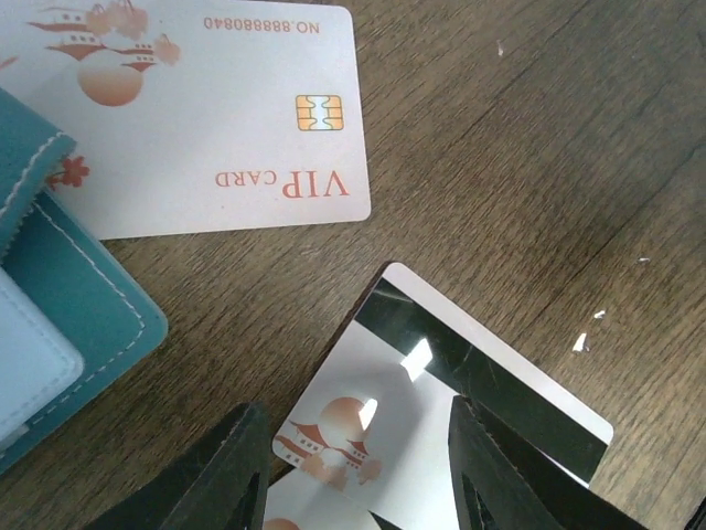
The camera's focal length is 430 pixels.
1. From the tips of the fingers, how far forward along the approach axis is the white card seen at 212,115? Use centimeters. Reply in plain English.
For the fingertips to be even with the white card seen at 212,115, the arm must advance 3.3 centimeters.
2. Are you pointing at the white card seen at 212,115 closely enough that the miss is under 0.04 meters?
No
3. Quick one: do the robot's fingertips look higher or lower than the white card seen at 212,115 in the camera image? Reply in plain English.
The robot's fingertips are lower in the camera image.
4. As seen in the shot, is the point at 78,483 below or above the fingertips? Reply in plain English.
In the shot, the point at 78,483 is below the fingertips.
